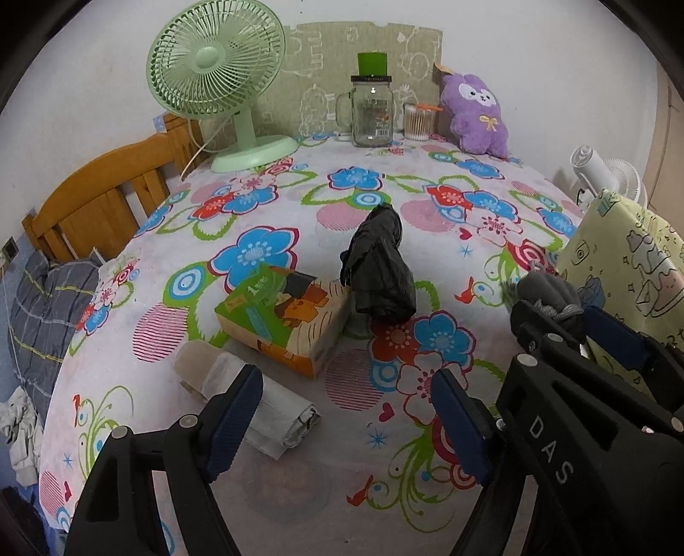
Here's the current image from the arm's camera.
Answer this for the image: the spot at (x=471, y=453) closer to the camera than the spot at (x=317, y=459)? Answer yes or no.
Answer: Yes.
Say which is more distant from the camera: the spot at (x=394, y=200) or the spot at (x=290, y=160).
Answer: I think the spot at (x=290, y=160).
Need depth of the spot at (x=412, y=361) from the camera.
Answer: Roughly 14.8 cm from the viewpoint.
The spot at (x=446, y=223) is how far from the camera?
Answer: I'd estimate 24.2 cm.
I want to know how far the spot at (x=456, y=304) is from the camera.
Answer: Depth: 17.3 cm.
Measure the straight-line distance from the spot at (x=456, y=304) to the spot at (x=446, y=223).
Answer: It's about 10.8 cm.
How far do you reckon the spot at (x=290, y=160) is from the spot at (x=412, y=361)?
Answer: Estimated: 39.1 cm.
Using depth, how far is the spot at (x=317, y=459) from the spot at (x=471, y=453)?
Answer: That's roughly 7.9 cm.
